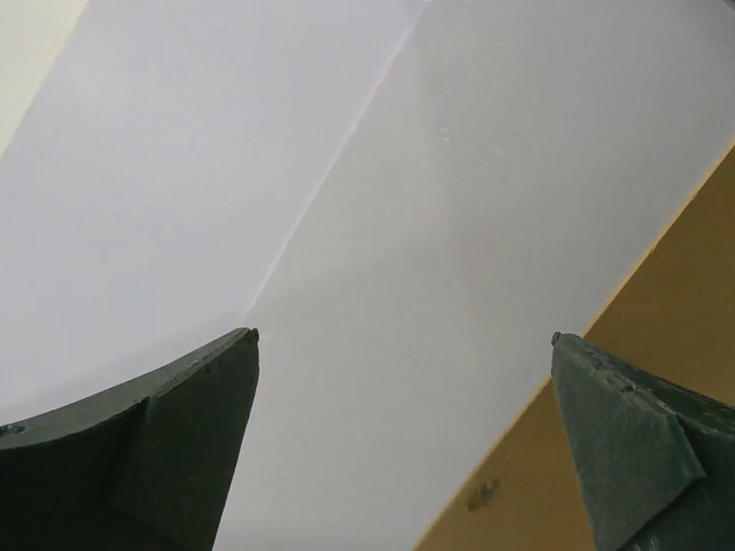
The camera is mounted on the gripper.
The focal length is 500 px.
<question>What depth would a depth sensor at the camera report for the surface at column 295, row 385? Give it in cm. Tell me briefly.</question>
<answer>72.7 centimeters or so.</answer>
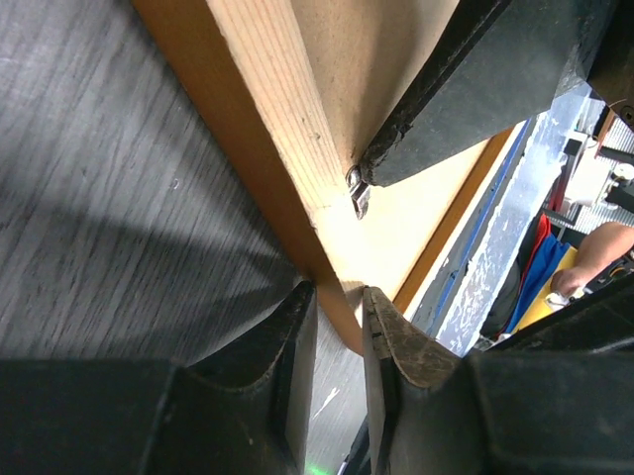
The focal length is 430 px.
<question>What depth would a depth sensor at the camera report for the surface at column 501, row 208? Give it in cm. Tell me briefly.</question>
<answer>43.5 centimeters or so.</answer>
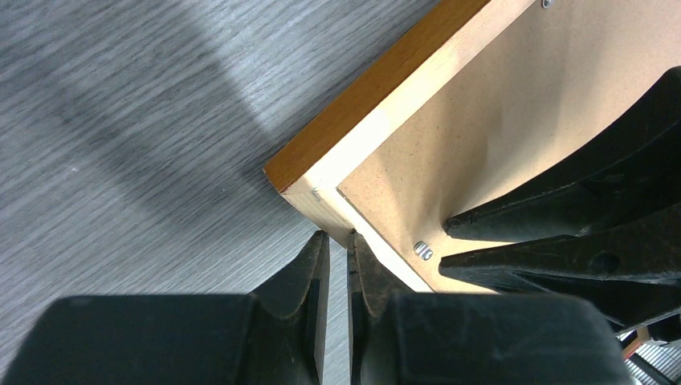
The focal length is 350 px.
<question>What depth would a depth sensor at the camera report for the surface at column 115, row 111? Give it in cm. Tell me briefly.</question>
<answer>9.7 centimeters or so.</answer>
